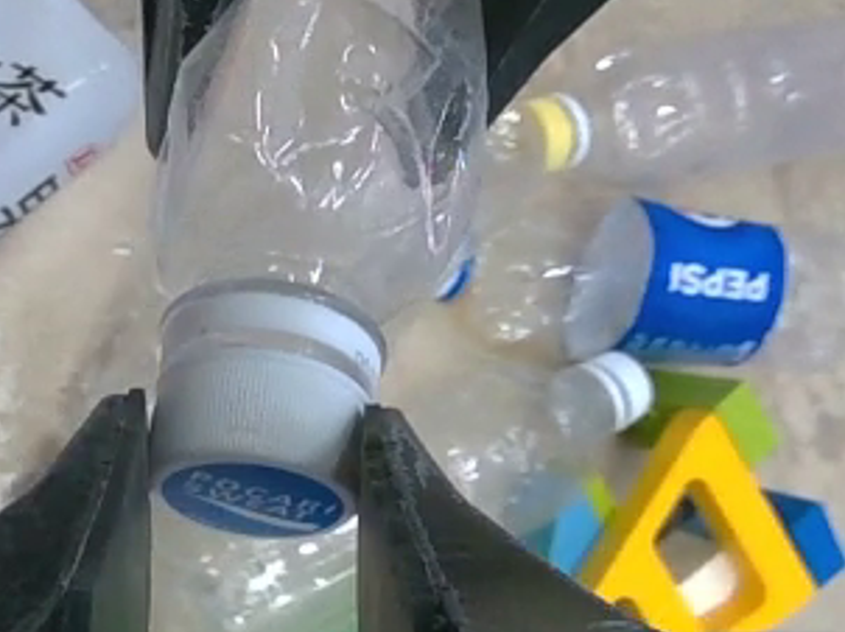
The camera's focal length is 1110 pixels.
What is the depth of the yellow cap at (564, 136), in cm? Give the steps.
Actual span ≈ 2.7 cm
Edge pixels: (551, 96), (573, 162)
Span in the image = √((573 − 551)² + (162 − 96)²) = 70 px
Depth = focal length × actual span ÷ span in the image = 1110 × 2.7 ÷ 70 = 42.8 cm
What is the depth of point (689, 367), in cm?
50.2
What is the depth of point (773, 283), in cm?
45.8
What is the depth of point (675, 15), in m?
0.518
